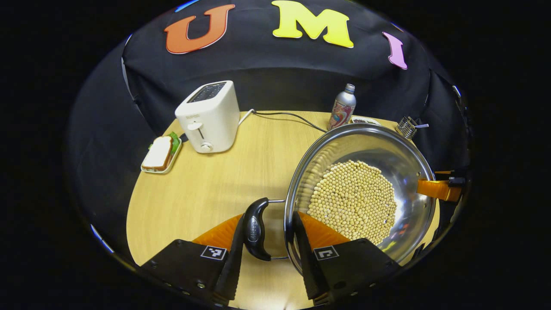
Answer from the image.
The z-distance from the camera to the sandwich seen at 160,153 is 329 mm.
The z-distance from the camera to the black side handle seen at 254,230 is 117 mm.
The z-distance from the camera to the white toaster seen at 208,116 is 276 mm.
